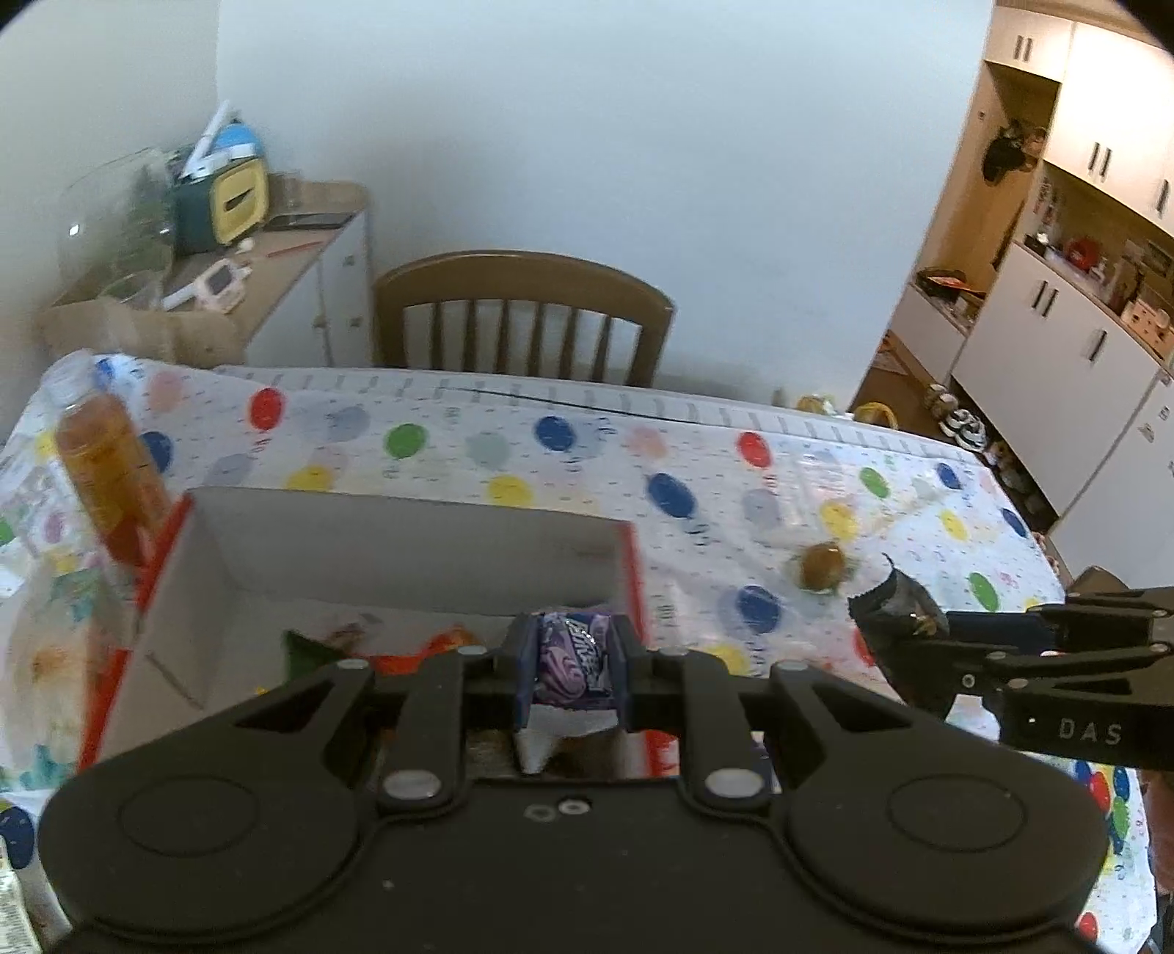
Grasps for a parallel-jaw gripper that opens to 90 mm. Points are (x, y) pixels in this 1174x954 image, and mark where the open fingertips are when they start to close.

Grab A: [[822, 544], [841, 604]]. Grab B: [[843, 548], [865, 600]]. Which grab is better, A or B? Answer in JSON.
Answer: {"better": "A", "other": "misses"}

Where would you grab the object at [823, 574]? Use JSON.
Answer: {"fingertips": [[787, 561], [853, 578]]}

